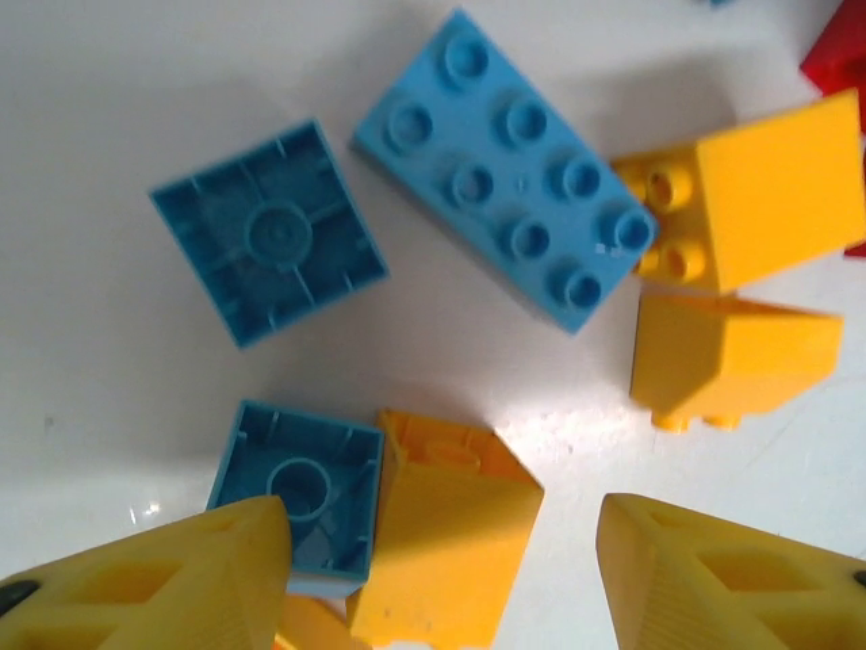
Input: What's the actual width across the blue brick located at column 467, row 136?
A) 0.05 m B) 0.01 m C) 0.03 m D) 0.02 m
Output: C)
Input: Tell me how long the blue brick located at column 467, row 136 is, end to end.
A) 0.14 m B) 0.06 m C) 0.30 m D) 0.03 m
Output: B)
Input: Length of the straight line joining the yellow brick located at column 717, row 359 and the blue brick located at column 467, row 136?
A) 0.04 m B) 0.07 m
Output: B)
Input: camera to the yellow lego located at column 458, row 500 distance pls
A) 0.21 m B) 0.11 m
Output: B)
